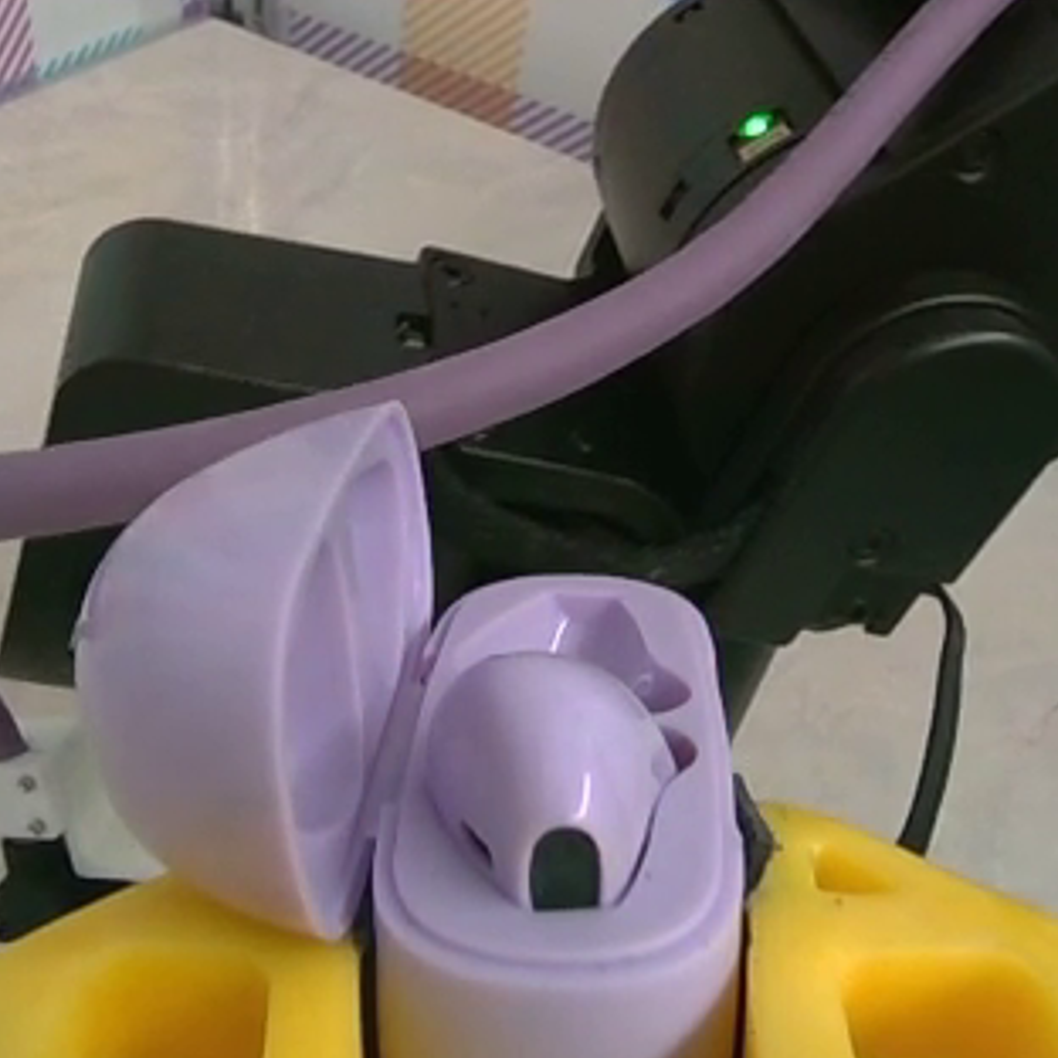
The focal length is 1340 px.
### will need to grip the earbud at [551, 764], how wide is it
1.3 centimetres

### From the camera, how far is the lilac charging case at [266, 669]?
6.3 centimetres

### What's the distance between the lilac charging case at [266, 669] and the earbud at [551, 764]?
1.5 centimetres

